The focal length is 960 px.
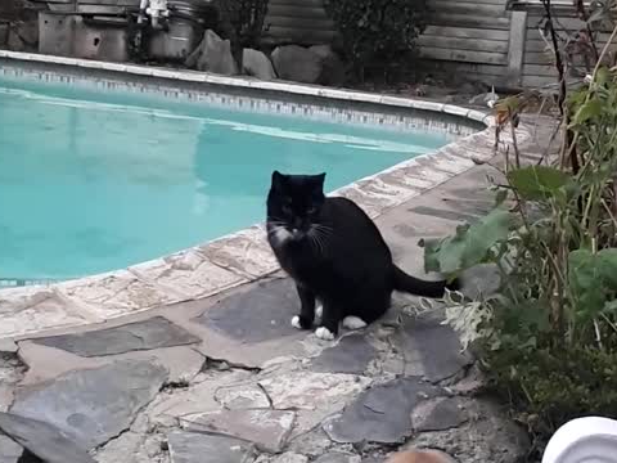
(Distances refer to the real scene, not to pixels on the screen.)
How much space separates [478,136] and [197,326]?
401cm

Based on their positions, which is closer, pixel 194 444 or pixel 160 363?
pixel 194 444

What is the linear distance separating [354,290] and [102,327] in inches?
29.7

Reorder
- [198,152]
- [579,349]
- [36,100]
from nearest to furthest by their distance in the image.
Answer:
1. [579,349]
2. [198,152]
3. [36,100]

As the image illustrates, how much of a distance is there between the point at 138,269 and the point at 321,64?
7277 millimetres

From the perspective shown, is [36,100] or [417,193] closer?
[417,193]

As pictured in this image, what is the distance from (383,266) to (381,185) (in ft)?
6.11

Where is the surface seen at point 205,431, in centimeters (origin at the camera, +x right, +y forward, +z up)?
(-24, 224, -46)

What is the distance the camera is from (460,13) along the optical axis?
1075cm

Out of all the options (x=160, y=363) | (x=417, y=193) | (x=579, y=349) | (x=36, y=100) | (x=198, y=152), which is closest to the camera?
(x=579, y=349)

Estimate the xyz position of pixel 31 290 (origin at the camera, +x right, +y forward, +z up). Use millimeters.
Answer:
(-884, 3100, -187)

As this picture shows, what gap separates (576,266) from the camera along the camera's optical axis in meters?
2.10

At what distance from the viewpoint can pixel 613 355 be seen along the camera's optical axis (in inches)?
81.3

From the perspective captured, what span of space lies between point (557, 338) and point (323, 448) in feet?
1.98

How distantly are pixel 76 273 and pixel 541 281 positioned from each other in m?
2.97

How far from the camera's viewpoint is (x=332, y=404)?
2415 millimetres

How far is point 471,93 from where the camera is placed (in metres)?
10.1

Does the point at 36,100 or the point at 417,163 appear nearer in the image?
the point at 417,163

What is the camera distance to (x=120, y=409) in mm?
2323

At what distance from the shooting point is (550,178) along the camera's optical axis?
7.27 ft

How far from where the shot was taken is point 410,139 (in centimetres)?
843

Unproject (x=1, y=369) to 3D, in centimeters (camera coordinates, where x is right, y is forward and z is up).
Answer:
(-80, 253, -36)

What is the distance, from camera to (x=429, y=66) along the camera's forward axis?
35.6ft
